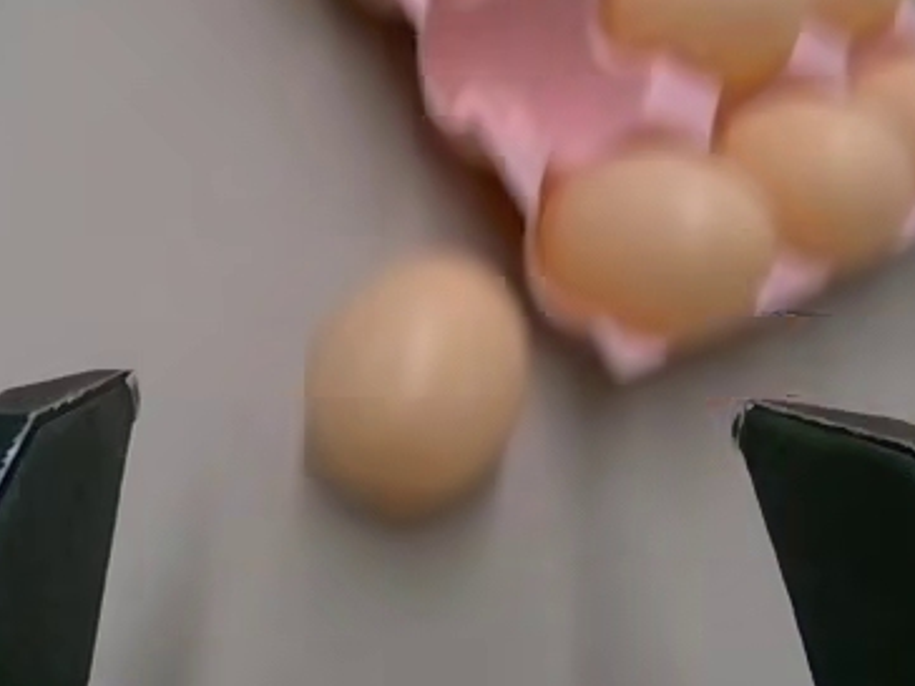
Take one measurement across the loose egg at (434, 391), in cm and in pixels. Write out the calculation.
Physical size ~ 4.0 cm
Edges: (317, 333), (513, 431)
Apparent size = sqrt((513 - 317)**2 + (431 - 333)**2) = 219 px
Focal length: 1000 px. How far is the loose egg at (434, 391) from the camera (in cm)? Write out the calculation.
Distance from the camera = focal length * physical size / apparent size = 1000 * 4.0 / 219 = 18.3 cm
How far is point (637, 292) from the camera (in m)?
0.19
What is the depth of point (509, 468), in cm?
20.1
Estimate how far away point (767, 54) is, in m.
0.23
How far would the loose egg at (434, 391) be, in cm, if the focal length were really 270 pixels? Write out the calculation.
Distance from the camera = focal length * physical size / apparent size = 270 * 4.0 / 219 = 4.9 cm
